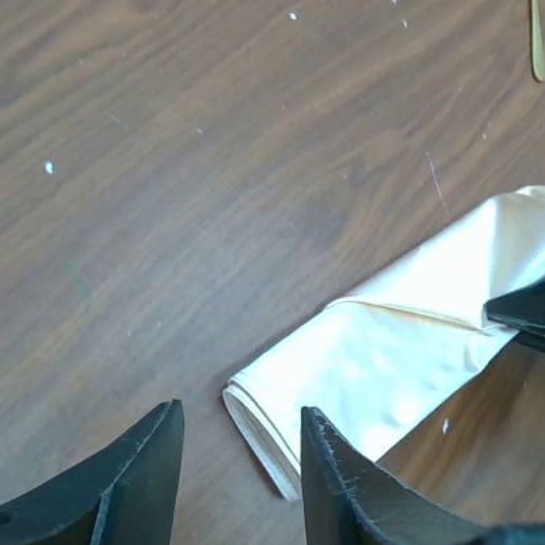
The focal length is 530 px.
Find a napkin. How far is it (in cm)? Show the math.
Location: (388, 351)
Edge pixels: (389, 265), (472, 376)
Size in pixels = √((472 - 389)² + (376 - 265)²) = 139 px
Actual size ≈ 8.2 cm
Depth = focal length × actual size / size in pixels = 530 × 8.2 / 139 = 31.3 cm
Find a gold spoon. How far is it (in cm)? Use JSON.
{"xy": [538, 67], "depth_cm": 40.0}
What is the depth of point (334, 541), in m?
0.078
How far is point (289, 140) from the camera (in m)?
0.329
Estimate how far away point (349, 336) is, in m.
0.301
